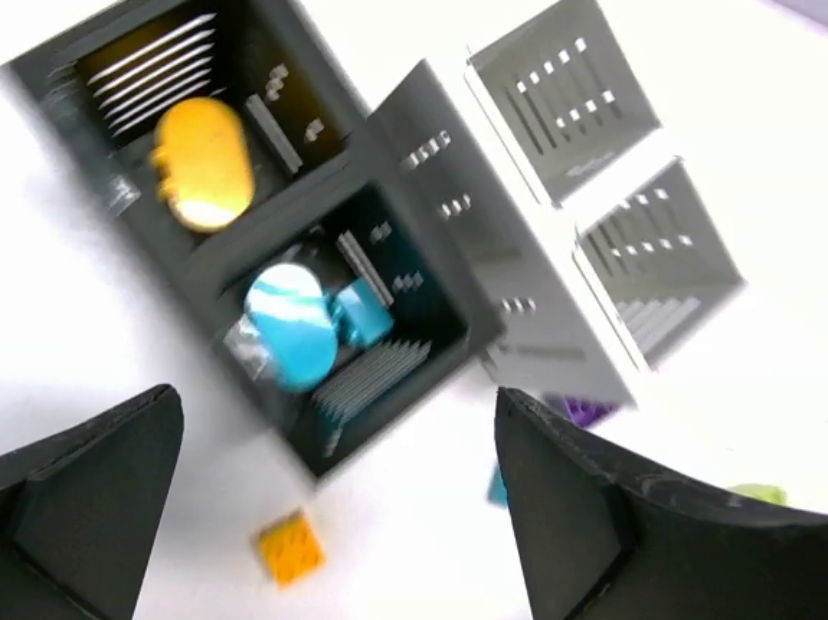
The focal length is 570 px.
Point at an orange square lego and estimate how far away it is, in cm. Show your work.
Pixel: (288, 545)
Edge pixels: (276, 524), (303, 574)
Apparent size = √((303 − 276)² + (574 − 524)²) = 57 px
Physical size ≈ 3.5 cm
Distance = focal length × physical size / apparent size = 570 × 3.5 / 57 = 35.0 cm
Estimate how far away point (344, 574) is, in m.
0.362
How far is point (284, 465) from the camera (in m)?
0.350
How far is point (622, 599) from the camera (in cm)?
7.7
